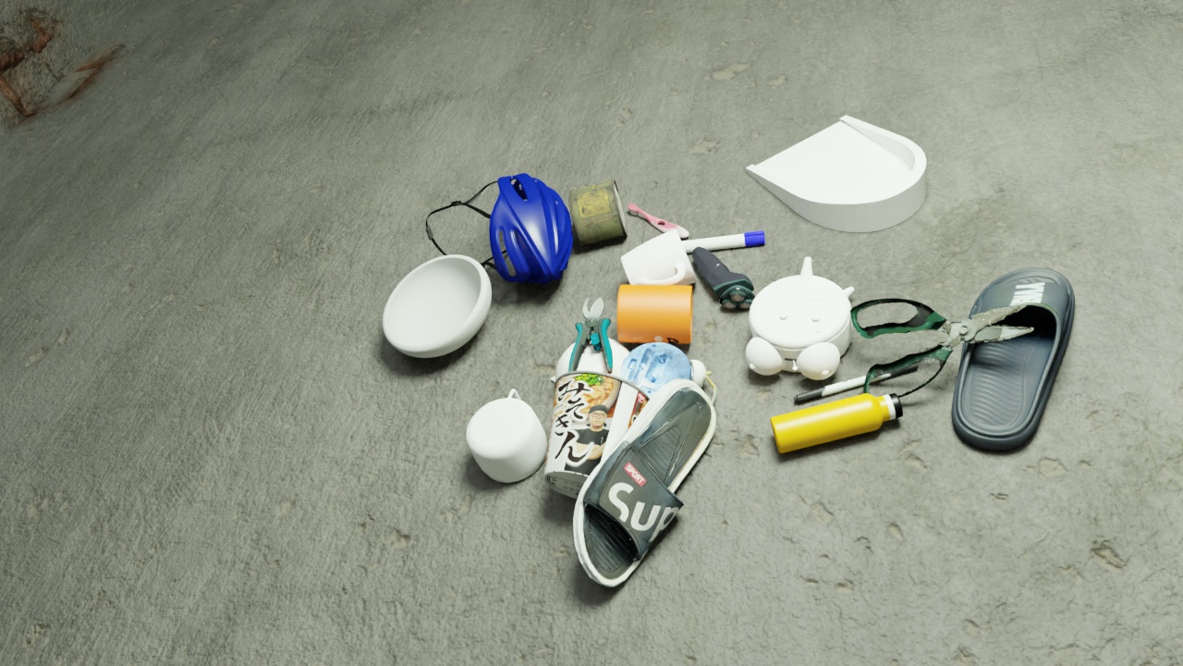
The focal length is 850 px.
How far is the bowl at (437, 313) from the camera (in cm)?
127.6
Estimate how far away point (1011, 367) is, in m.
0.922
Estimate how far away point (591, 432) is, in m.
0.954
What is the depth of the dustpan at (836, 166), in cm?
126.8
